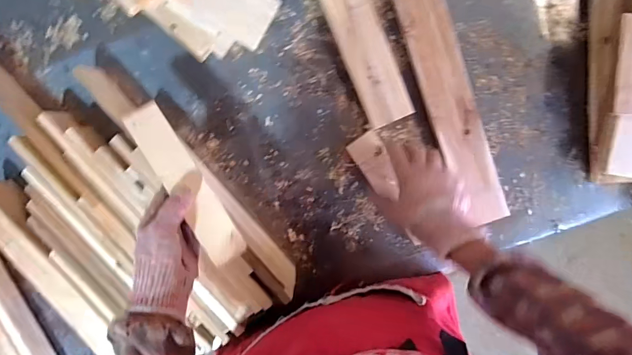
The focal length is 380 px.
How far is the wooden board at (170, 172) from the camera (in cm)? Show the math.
Edges: (136, 108), (234, 259)
Actual span ~ 22.1 cm
Span in the image = sqrt((234 - 136)**2 + (259 - 108)**2) = 180 px
Depth = focal length * actual span / span in the image = 380 * 22.1 / 180 = 46.7 cm
